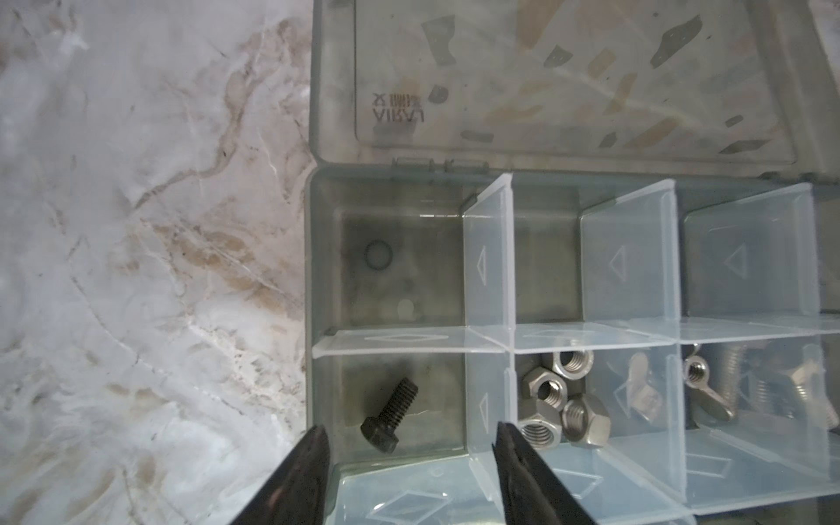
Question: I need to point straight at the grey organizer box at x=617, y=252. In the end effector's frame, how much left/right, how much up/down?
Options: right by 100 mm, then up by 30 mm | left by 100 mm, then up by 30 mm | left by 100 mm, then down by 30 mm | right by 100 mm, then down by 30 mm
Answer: right by 100 mm, then up by 30 mm

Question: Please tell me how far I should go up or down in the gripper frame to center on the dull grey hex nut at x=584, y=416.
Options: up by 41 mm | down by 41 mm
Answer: down by 41 mm

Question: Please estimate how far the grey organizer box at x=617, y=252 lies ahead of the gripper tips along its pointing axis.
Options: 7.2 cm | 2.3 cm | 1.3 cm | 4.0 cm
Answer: 7.2 cm

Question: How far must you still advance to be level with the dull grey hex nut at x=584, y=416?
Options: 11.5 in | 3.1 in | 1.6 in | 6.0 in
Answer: 1.6 in

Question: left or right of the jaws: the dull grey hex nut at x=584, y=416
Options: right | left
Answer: right

